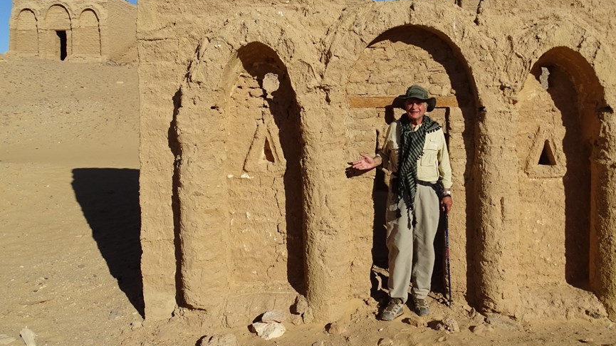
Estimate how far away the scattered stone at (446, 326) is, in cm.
423.8
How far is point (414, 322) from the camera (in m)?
4.344
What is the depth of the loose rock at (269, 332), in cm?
422.7
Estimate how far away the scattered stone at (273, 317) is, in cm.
435.9
